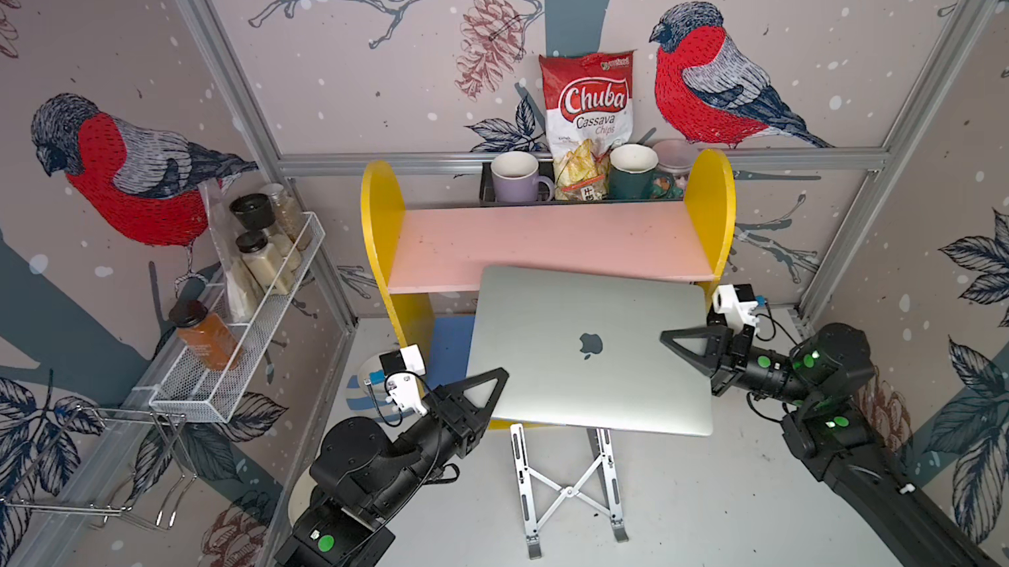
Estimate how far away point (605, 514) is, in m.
0.89
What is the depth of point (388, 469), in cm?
44.8
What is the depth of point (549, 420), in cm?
57.6
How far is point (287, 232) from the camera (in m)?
0.86
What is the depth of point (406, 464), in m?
0.48
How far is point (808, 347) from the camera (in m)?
0.54
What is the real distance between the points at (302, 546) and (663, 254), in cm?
61.5
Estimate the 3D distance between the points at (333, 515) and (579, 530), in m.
0.51
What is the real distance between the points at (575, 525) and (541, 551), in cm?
7.6
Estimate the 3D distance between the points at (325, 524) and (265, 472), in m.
0.58
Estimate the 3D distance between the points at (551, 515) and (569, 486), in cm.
6.1
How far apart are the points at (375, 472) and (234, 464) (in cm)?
58.7
